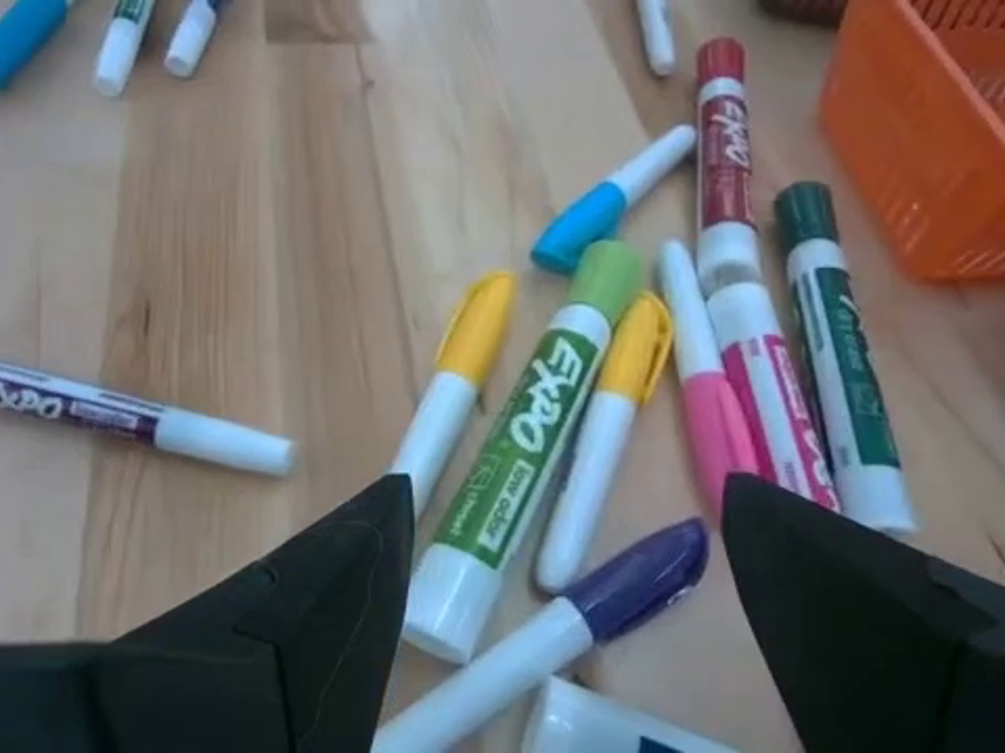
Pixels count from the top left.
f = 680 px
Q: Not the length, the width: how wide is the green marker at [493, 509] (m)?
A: 0.017
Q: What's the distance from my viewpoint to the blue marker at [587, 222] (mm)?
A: 203
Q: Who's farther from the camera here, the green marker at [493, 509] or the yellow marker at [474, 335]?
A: yellow marker
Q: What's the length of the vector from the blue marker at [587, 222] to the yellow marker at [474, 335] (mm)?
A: 55
